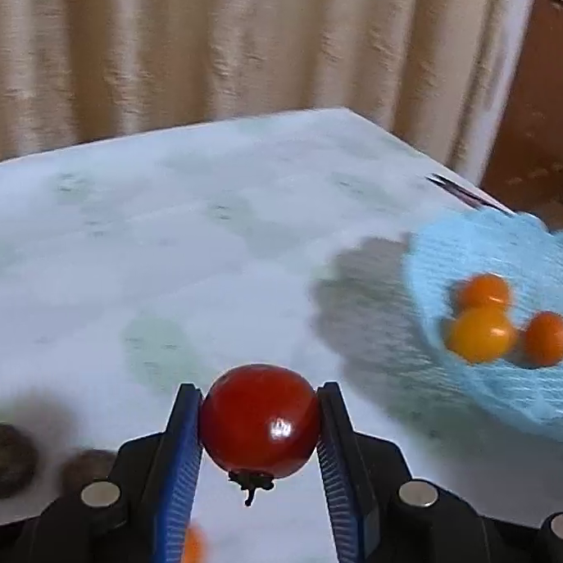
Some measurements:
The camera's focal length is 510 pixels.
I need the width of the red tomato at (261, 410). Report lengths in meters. Probably around 0.028 m.
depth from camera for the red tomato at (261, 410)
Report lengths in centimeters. Roughly 10.6 cm from the viewpoint.
